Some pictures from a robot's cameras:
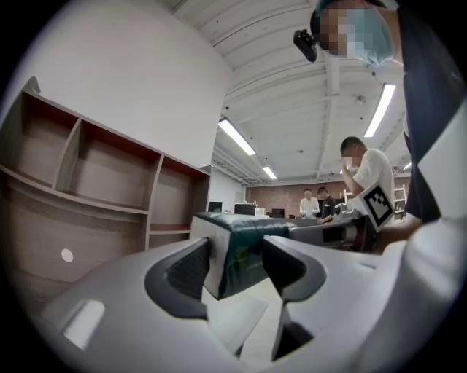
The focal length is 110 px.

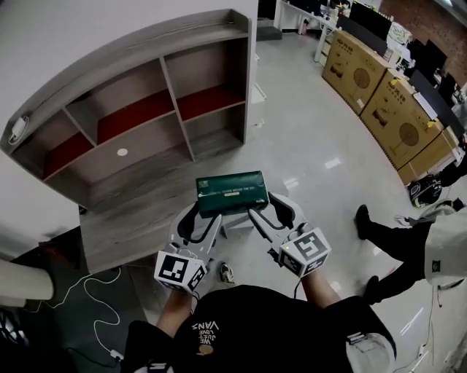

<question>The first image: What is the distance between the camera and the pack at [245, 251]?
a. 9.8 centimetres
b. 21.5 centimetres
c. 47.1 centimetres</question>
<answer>a</answer>
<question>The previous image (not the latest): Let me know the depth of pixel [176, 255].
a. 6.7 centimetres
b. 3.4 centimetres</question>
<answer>a</answer>
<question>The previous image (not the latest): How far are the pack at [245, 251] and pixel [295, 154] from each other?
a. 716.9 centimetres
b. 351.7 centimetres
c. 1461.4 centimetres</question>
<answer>b</answer>
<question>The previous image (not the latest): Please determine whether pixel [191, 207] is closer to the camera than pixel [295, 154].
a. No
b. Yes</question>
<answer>b</answer>
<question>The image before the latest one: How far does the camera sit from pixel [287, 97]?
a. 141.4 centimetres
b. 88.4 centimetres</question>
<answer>a</answer>
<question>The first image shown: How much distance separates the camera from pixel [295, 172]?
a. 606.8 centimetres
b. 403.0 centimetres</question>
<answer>b</answer>
